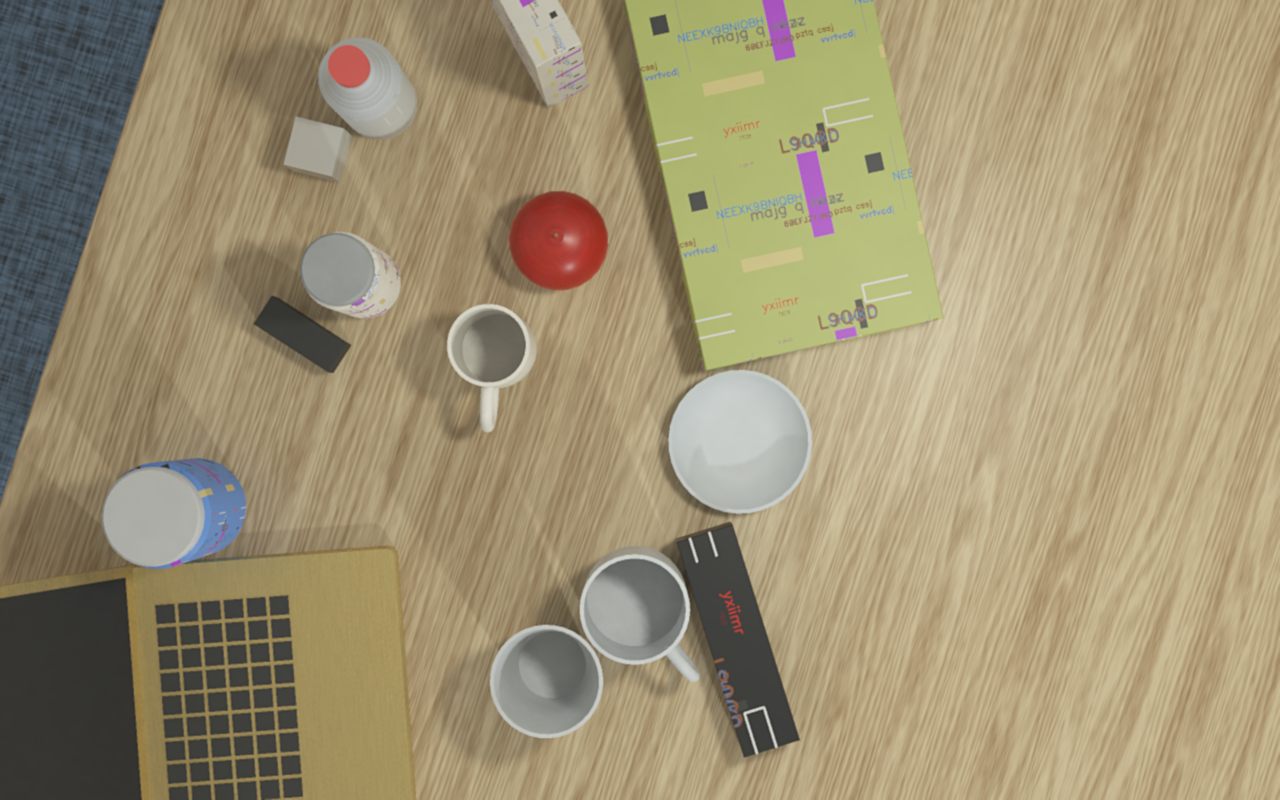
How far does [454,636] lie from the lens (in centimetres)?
147.7

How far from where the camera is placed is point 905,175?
1.422 m

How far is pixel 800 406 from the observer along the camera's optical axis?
145.4cm

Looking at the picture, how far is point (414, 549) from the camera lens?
4.847 ft

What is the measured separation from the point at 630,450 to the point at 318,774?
1.227 feet

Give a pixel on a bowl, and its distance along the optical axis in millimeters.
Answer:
(740, 441), 1474 millimeters

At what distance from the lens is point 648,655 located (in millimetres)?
1405

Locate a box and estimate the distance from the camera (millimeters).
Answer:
(737, 639), 1436 millimeters

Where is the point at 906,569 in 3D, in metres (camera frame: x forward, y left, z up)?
(1.477, -0.224, -0.142)

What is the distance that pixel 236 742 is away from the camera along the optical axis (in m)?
1.463

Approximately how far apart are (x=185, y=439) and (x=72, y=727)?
25.1 cm

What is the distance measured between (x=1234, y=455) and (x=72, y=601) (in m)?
0.961

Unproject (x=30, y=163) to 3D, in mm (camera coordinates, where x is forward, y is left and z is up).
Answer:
(2285, 791, 307)

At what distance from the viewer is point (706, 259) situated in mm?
1422

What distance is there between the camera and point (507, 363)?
147.4 centimetres

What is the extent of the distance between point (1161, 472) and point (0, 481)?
1.502m
